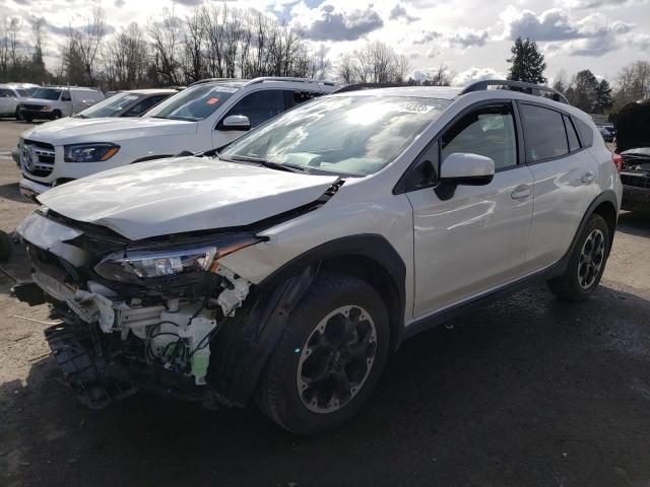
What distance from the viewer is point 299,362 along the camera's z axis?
105 inches

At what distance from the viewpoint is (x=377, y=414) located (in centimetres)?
319

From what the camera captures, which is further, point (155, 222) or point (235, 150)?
point (235, 150)

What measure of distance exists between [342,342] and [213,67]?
50991 millimetres

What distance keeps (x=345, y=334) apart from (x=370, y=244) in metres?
0.49

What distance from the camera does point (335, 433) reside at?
2998mm

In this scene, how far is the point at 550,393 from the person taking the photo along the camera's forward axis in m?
3.50

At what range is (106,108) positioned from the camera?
10242 millimetres

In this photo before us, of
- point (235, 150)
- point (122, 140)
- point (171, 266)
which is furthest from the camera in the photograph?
point (122, 140)

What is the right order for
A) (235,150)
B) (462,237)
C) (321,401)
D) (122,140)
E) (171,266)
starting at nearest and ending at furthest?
(171,266) → (321,401) → (462,237) → (235,150) → (122,140)

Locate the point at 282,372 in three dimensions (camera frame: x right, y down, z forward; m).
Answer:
(-0.20, 0.61, 2.60)

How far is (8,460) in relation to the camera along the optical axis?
268 centimetres

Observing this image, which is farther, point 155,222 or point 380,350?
point 380,350

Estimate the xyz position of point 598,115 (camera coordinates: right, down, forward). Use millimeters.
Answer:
(38964, -18289, 78375)

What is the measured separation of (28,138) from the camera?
6977mm

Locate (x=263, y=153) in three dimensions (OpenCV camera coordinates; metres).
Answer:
(-0.42, -0.62, 3.77)

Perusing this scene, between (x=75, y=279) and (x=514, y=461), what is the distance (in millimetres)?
2365

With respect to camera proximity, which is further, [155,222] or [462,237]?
[462,237]

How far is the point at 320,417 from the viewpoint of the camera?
113 inches

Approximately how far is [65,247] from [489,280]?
8.65ft

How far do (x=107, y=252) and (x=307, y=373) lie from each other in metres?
1.14

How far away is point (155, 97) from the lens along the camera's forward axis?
35.0 ft

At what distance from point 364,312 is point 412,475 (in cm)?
83
